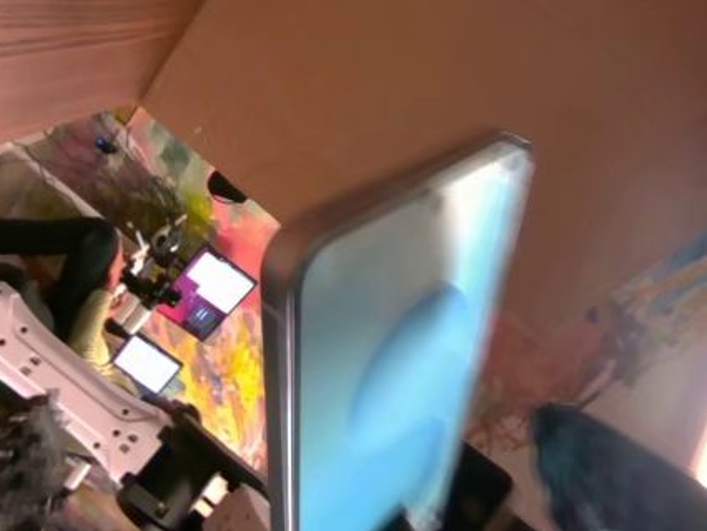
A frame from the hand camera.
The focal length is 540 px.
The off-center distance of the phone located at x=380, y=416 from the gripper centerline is 1.7 centimetres right.
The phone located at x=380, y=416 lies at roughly 12.2 centimetres from the camera.
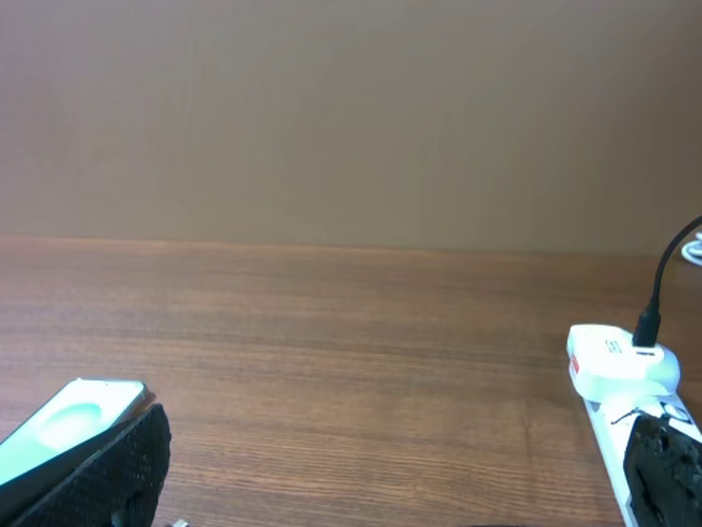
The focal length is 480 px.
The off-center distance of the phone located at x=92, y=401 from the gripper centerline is 23.6 centimetres left.
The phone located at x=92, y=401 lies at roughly 36.0 centimetres from the camera.
